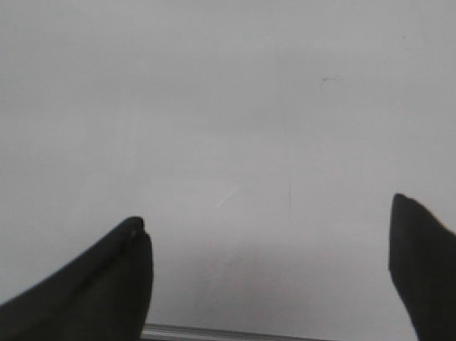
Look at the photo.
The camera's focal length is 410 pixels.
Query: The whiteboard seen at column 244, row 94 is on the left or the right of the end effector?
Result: Left, that's it.
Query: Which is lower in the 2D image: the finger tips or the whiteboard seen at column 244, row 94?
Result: The finger tips are lower in the 2D image.
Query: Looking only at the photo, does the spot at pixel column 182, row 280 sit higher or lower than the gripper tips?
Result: The spot at pixel column 182, row 280 is lower in the photo.
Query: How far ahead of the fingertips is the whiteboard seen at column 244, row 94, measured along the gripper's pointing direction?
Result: 181 mm ahead.
